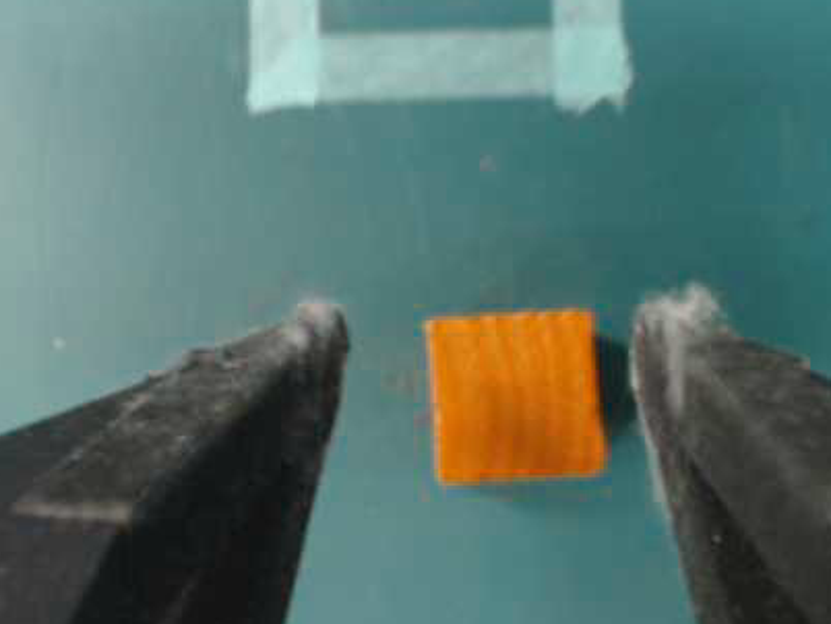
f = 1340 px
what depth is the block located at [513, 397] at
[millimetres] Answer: 192 mm
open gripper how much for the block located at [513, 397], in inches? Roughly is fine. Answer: 1 in
